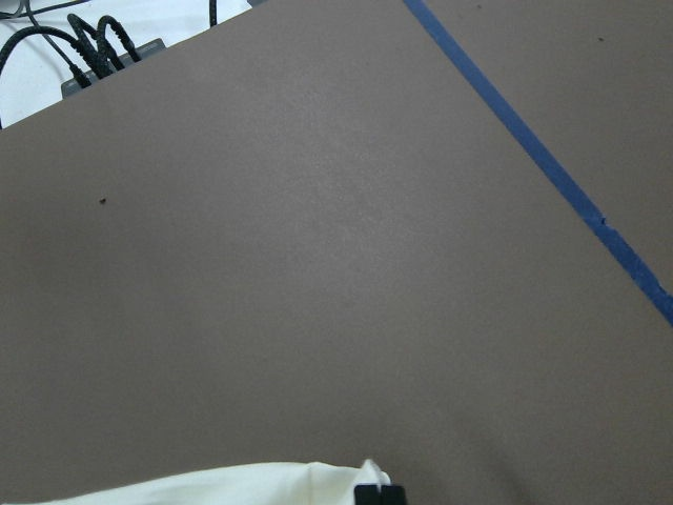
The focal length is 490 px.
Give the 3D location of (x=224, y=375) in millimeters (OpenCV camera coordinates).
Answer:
(-53, 58, 229)

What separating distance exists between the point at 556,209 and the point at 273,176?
14.8 centimetres

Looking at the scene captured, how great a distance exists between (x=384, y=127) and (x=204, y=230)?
0.372ft

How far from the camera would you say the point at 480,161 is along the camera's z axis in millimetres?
260

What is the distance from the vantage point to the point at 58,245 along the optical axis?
10.22 inches

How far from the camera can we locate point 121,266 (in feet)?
0.829

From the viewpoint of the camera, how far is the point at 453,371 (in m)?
0.222

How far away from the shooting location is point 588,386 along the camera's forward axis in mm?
216

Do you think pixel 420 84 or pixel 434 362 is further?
pixel 420 84

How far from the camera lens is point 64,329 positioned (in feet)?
0.796

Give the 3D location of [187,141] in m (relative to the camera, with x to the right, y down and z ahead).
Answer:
(-0.086, -0.062, 0.277)

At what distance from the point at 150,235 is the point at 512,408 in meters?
0.198

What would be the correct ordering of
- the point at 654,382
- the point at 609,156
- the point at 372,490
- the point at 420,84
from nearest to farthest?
the point at 372,490 → the point at 654,382 → the point at 609,156 → the point at 420,84

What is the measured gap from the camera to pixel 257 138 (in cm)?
27.5

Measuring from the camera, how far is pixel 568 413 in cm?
21.3

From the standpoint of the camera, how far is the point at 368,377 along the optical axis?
0.224 meters

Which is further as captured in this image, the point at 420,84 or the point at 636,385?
the point at 420,84

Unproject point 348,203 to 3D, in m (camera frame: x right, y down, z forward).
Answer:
(0.006, -0.025, 0.257)

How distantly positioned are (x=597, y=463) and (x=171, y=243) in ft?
0.735

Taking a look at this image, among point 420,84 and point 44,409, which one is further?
point 420,84

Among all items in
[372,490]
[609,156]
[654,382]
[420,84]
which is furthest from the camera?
[420,84]

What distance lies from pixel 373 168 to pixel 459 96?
66 millimetres

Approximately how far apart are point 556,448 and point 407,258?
106 mm
